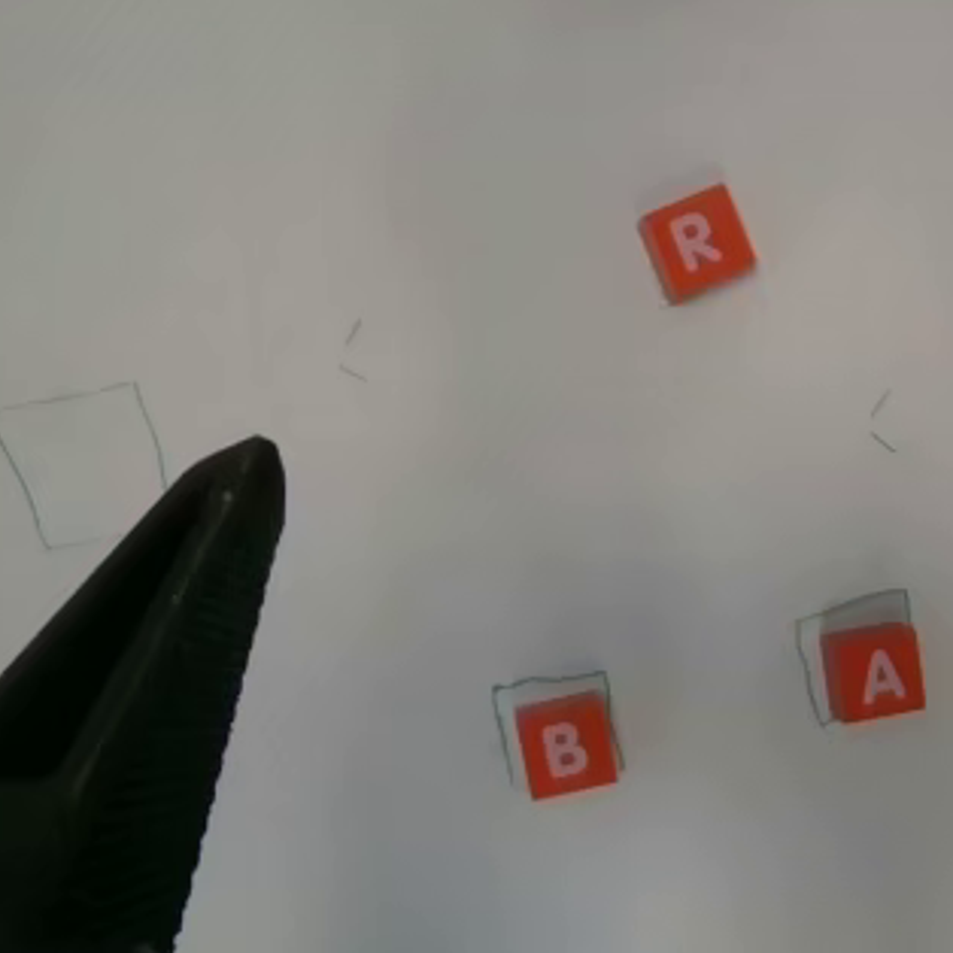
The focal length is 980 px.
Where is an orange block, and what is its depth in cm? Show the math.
Location: (569, 751)
Edges: (559, 700), (577, 790)
Size in pixels = √((577 − 559)² + (790 − 700)²) = 92 px
True size ≈ 3.1 cm
Depth = focal length × true size / size in pixels = 980 × 3.1 / 92 = 33.0 cm
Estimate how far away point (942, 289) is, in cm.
34.8
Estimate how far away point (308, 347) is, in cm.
32.9
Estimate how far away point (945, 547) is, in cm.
35.2
